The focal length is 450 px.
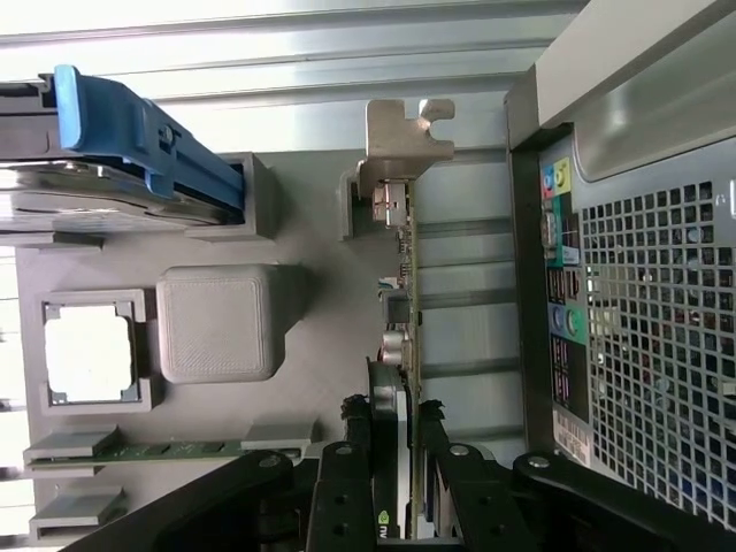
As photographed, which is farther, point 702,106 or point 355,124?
point 355,124

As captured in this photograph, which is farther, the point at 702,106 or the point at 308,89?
the point at 308,89

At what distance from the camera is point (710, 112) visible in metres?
0.12

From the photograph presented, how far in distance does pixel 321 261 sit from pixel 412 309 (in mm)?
107

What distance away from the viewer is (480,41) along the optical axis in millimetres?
249

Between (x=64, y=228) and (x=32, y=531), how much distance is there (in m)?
0.16

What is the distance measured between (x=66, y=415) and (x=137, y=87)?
0.609 feet

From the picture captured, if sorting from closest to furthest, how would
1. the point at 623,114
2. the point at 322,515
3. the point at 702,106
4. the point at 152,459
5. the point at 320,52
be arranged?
the point at 322,515 < the point at 702,106 < the point at 623,114 < the point at 152,459 < the point at 320,52

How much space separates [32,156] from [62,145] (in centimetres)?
1.6

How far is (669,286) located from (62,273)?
0.28 metres

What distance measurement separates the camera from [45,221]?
0.552 ft

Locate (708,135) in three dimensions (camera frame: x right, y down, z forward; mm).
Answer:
(93, -40, 122)

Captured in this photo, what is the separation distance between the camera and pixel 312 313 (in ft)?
0.82

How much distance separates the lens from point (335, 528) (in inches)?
3.00

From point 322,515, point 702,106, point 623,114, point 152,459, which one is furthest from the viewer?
point 152,459

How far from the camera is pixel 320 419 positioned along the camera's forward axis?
0.25 metres

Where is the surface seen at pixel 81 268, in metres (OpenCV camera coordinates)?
(-0.156, -0.007, 0.245)

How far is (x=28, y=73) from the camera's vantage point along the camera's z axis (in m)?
0.25

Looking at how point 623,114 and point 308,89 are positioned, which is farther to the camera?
point 308,89

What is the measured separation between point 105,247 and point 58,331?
49 mm

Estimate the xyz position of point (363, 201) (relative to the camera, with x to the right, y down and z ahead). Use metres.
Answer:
(-0.001, -0.042, 0.239)

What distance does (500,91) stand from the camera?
250 mm

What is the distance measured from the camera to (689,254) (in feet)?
0.45
